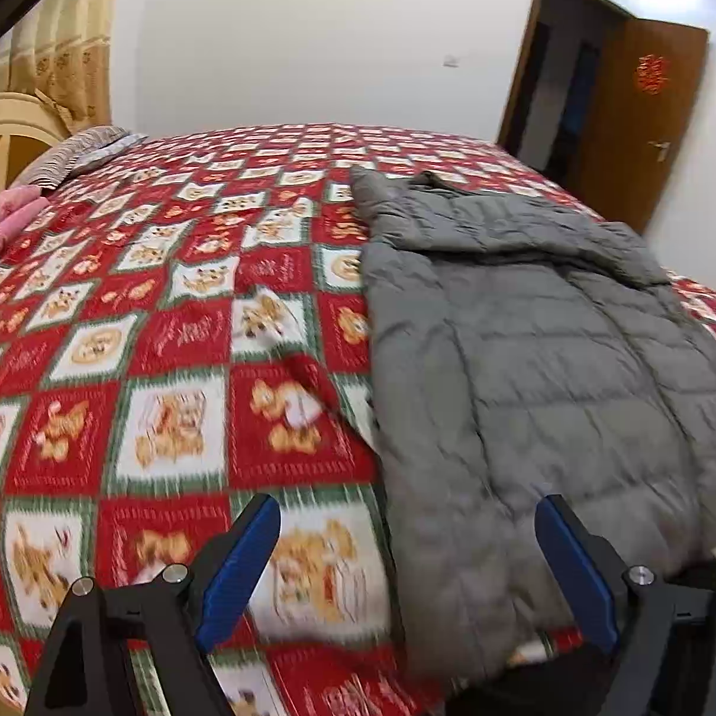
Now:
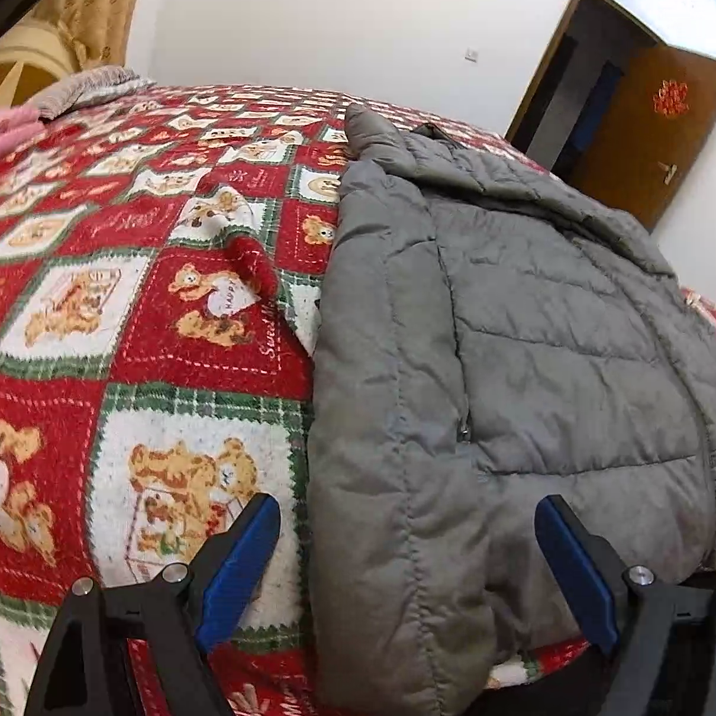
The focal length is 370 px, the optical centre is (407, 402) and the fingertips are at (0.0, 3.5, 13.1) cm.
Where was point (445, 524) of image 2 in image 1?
[479, 559]
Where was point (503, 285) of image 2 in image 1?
[509, 356]
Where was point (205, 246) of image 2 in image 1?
[266, 359]
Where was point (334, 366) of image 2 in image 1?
[396, 465]
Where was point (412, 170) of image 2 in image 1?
[420, 242]
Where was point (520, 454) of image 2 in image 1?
[527, 500]
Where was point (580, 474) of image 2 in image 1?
[575, 503]
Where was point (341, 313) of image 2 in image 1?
[393, 425]
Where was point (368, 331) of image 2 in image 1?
[414, 439]
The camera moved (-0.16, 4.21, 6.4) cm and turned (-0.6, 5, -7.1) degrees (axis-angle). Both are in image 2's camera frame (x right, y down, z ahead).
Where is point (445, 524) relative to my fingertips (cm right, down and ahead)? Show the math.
In image 1: (479, 559)
Lens distortion: too large to triangulate
Depth ~ 11.0 cm
Right of the camera ~ 1.2 cm
Down from the camera ~ 3.8 cm
Offset = (right, down, depth) - fingertips = (1.2, 3.8, 11.0) - (0.0, 3.5, 13.1) = (1.2, 0.3, -2.1) cm
Would the fingertips close on that exact spot? yes
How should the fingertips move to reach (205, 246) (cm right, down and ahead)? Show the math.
In image 1: (266, 359)
Lens distortion: too large to triangulate
Depth ~ 17.4 cm
Right of the camera ~ -11.5 cm
Down from the camera ~ -8.9 cm
Offset = (right, down, depth) - fingertips = (-11.5, -8.9, 17.4) - (0.0, 3.5, 13.1) = (-11.5, -12.4, 4.3) cm
Would the fingertips close on that exact spot? no
